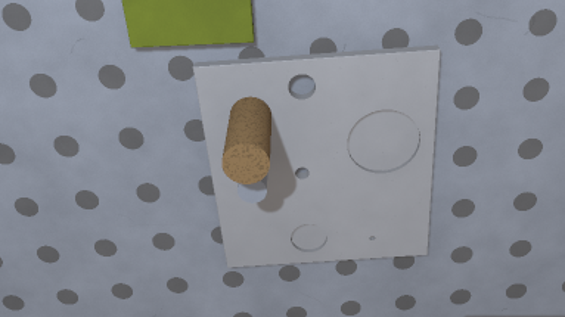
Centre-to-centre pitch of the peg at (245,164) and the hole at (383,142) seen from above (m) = 0.094
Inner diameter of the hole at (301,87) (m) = 0.018
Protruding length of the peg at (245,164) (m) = 0.062
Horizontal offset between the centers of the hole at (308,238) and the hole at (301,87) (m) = 0.126
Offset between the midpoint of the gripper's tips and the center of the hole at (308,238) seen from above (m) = 0.187
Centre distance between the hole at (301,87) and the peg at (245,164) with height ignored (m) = 0.040
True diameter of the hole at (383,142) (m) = 0.051
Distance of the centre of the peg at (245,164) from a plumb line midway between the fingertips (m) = 0.084
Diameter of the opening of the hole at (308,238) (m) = 0.028
